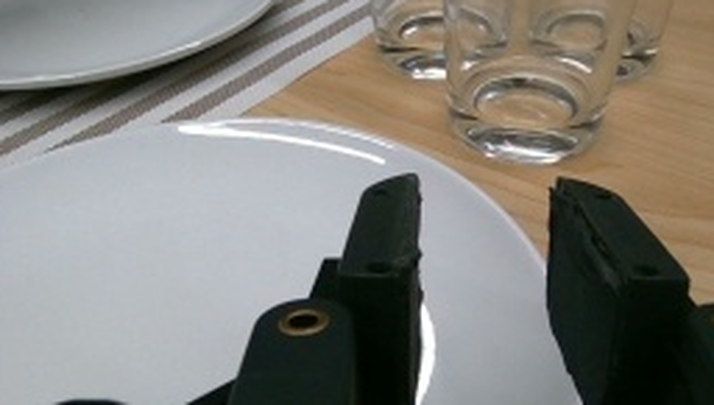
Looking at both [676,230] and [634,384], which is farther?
[676,230]

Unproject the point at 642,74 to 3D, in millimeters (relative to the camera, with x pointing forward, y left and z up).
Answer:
(273, -136, 61)

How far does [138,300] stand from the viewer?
18.8cm

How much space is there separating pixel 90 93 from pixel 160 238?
4.87 inches

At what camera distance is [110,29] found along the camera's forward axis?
33.9 cm

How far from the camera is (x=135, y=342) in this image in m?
0.177

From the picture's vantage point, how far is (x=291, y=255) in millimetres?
193

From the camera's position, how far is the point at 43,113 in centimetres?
28.5

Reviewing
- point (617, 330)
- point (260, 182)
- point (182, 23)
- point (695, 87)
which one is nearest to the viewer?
point (617, 330)

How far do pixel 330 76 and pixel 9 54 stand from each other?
16.0 cm

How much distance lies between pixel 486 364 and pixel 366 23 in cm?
23.5

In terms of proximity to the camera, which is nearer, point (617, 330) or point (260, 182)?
point (617, 330)

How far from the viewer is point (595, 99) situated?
213mm

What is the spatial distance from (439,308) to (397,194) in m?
0.078

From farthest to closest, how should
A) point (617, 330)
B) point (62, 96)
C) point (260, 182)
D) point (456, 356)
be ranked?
1. point (62, 96)
2. point (260, 182)
3. point (456, 356)
4. point (617, 330)

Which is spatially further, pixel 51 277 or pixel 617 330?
pixel 51 277

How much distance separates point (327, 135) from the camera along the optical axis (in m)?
0.213

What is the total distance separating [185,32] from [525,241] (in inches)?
9.19

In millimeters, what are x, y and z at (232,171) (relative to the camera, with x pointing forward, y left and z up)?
(214, 41, 10)

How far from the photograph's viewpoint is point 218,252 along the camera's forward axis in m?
0.198

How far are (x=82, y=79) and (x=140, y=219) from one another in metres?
0.095

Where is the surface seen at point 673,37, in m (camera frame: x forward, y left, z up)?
(0.302, -0.168, 0.088)

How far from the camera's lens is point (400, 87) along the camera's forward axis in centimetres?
28.1
